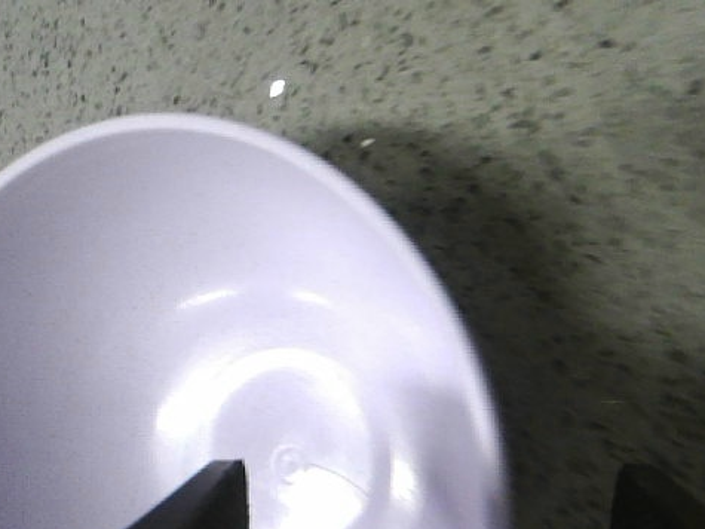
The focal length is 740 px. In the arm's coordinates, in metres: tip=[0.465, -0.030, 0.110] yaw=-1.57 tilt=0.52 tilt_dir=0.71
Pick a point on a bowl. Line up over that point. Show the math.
Bowl: at (186, 296)
Going straight down, the gripper lands at: (467, 494)
Gap right in the image ≈ -0.073 m
Gap up in the image ≈ 0.038 m
Image right, in the arm's axes = (cos(yaw), sin(yaw)) = (cos(-1.57), sin(-1.57)) = (0.001, -1.000)
Image up, in the arm's axes = (-sin(yaw), cos(yaw)) = (1.000, 0.001)
Move = gap right × image right + gap up × image up = -0.073 × (0.001, -1.000) + 0.038 × (1.000, 0.001) = (0.038, 0.073) m
Target = tip + move = (0.465, -0.030) + (0.038, 0.073) = (0.503, 0.043) m
Distance to move = √(0.038² + 0.073²) = 0.082 m
Lined up to begin with (within 0.02 m)? 0.082 ≥ 0.02, so no
